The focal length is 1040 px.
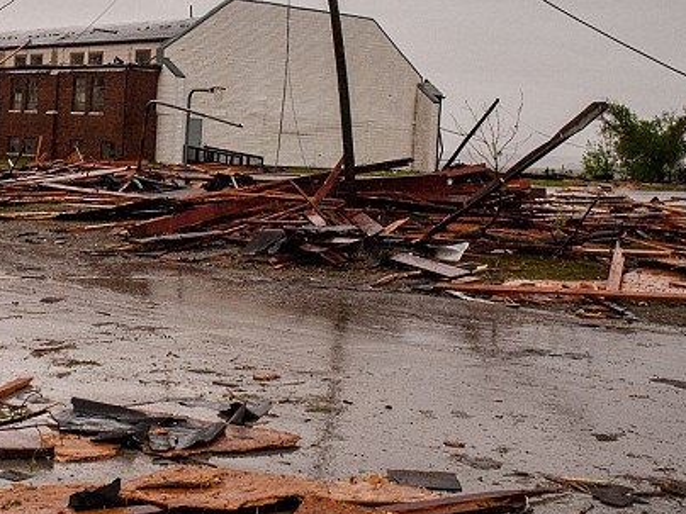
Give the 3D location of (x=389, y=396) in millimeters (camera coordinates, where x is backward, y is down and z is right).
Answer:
(-7697, 1004, 317)

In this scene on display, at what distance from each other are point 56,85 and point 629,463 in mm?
56890

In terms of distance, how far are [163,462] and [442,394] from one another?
2849mm

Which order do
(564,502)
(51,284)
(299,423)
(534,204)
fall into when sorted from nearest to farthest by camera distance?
1. (564,502)
2. (299,423)
3. (51,284)
4. (534,204)

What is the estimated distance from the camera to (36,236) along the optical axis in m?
19.5

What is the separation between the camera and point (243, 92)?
6110 cm

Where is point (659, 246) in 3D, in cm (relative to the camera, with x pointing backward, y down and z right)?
(-1707, -17, 478)

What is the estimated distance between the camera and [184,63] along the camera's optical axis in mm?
57537

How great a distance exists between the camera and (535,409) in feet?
24.8

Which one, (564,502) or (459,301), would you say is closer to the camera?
(564,502)

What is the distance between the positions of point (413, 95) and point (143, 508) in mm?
64608

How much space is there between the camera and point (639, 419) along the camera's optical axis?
7438 millimetres

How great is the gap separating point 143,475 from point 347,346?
183 inches

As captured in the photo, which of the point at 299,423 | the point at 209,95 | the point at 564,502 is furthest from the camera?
the point at 209,95

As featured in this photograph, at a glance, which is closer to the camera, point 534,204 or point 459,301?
point 459,301

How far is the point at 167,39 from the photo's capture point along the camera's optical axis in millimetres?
59473

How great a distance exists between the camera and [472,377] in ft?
28.3

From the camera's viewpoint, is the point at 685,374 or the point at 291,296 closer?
the point at 685,374

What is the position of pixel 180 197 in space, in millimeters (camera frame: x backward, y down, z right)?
(-20290, -1176, -3202)

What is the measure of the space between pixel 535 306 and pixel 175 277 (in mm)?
4893

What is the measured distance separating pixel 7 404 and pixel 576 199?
19.9 meters

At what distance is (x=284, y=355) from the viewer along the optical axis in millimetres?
9103

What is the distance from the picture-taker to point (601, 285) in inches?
555
